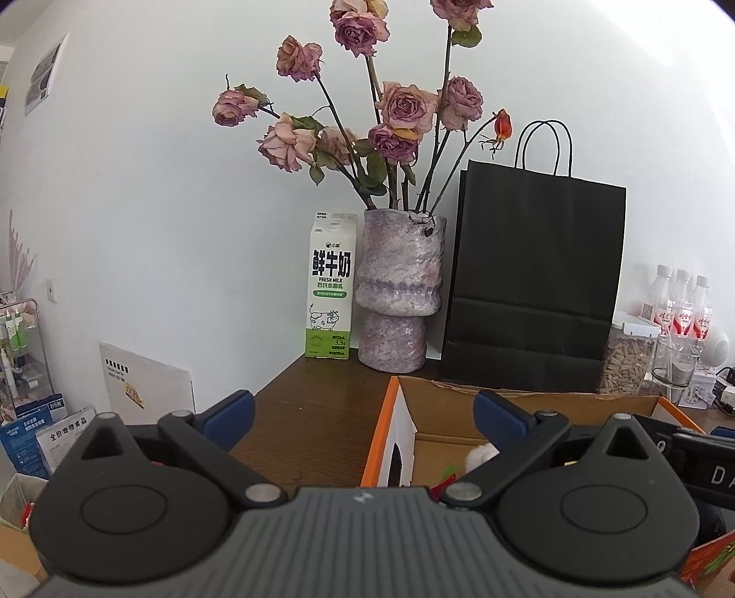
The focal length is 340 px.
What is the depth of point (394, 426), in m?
0.28
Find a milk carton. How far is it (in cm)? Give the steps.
Location: (330, 285)
Edge pixels: (326, 357), (335, 212)
Span in pixels = sqrt((335 - 326)^2 + (357 - 212)^2) = 145 px
True span: about 23.8 cm
Depth = focal length * true span / span in pixels = 340 * 23.8 / 145 = 55.8 cm
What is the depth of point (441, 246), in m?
0.50
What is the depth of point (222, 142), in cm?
63.8
